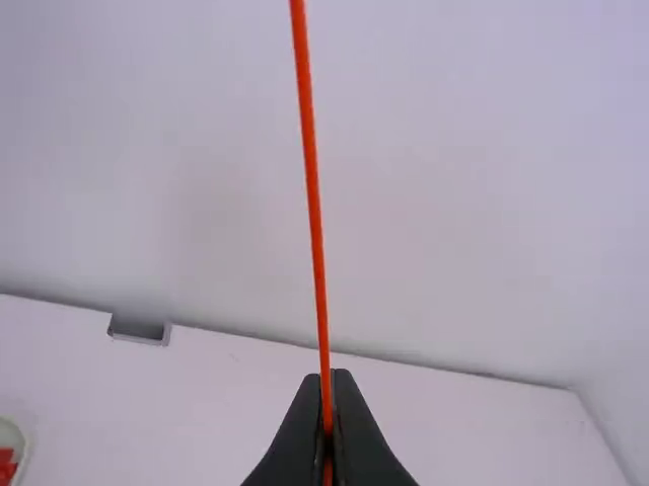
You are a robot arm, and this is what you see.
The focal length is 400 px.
From where this photo was taken, how far away is pixel (x=213, y=235)?
Answer:
41.7 centimetres
From where this photo was taken, how far away is pixel (x=477, y=183)?
Answer:
41.8 centimetres
From where this photo was taken, how far away is pixel (x=419, y=253)?
Answer:
47.7 centimetres
From where this photo was taken, how far away is pixel (x=376, y=449)?
Answer:
6.0 centimetres
From where this photo was taken, how far away is pixel (x=34, y=305)?
Answer:
41.5 centimetres
From where this photo was taken, how far away is pixel (x=418, y=357)?
Answer:
63.6 centimetres
What's the 3D distance pixel (x=419, y=253) to pixel (x=376, y=449)?
Answer:
43.1 centimetres
How far from the camera would you say pixel (x=17, y=21) is?
Answer:
27.2 centimetres
